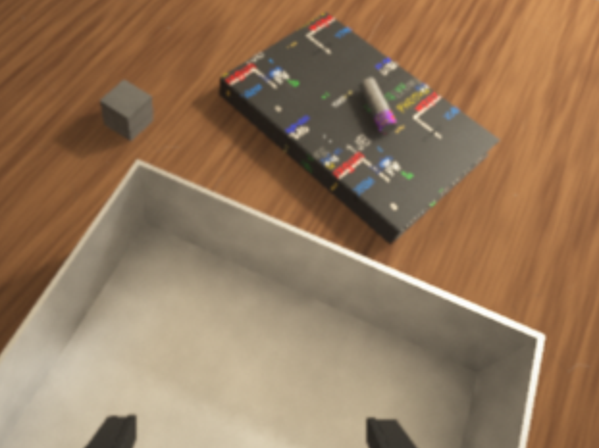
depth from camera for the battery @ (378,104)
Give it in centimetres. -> 47.5
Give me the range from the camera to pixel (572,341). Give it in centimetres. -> 43.8
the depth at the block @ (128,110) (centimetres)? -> 43.2
